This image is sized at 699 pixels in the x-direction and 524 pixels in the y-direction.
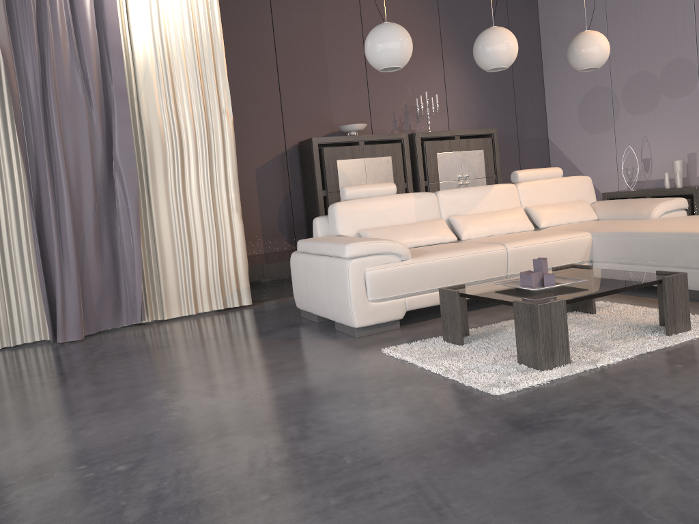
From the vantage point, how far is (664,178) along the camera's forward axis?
5.89m

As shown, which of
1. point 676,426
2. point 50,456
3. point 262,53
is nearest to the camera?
point 676,426

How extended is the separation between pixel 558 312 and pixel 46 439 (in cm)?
203

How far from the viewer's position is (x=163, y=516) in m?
1.58

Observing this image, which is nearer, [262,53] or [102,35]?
[102,35]

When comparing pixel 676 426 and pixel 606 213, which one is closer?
pixel 676 426

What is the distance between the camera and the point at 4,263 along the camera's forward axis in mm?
4013

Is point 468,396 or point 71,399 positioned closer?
point 468,396

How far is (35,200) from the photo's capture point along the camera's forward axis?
402cm

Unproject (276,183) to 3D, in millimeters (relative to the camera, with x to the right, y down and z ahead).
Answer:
(-733, -489, 6038)

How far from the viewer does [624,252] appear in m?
3.83

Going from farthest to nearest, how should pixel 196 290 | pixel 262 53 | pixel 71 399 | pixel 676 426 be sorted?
pixel 262 53, pixel 196 290, pixel 71 399, pixel 676 426

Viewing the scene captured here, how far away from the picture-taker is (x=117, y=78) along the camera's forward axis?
13.7 ft

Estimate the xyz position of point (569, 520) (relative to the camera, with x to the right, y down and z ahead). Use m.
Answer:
(0.50, 0.66, 1.38)

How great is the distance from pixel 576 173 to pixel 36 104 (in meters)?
5.77

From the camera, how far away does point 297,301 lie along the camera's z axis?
4071 millimetres

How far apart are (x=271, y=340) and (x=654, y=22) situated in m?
5.16

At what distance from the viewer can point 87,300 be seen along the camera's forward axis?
4.14 m

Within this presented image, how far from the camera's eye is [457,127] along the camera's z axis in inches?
275

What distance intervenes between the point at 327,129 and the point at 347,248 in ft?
10.5

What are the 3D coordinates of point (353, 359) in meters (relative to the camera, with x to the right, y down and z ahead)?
(0.02, 0.61, 2.92)

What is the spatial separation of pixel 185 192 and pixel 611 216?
3.25 metres

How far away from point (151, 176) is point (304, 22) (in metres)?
2.65
